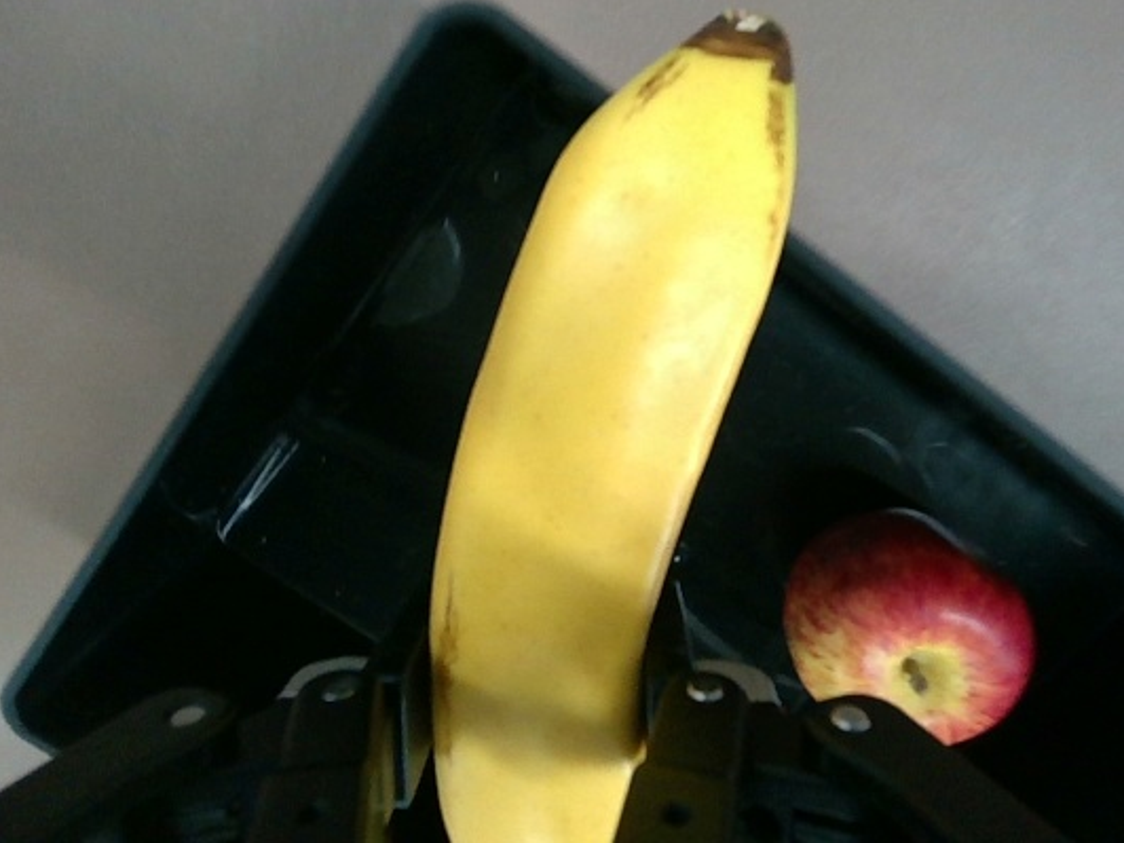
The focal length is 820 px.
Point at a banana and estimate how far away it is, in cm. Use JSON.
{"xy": [637, 292], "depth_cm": 11.2}
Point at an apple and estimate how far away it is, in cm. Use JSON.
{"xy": [898, 620], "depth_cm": 24.6}
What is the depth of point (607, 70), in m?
0.266
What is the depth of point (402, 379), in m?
0.301
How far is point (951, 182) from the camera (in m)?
0.269
